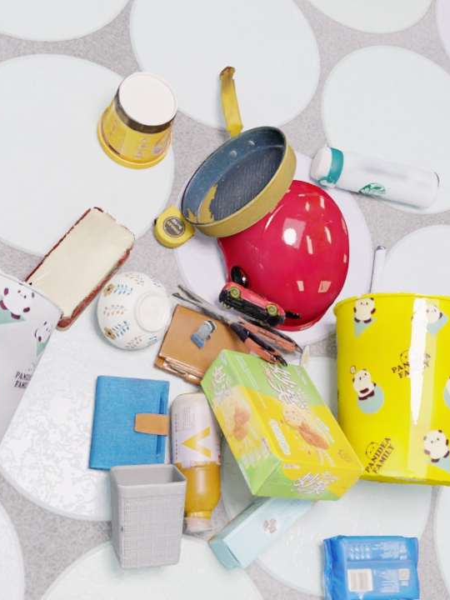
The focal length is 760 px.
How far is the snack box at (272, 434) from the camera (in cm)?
105.3
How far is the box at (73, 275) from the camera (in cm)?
109.5
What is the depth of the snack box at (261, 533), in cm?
107.9
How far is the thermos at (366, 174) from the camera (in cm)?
133.0
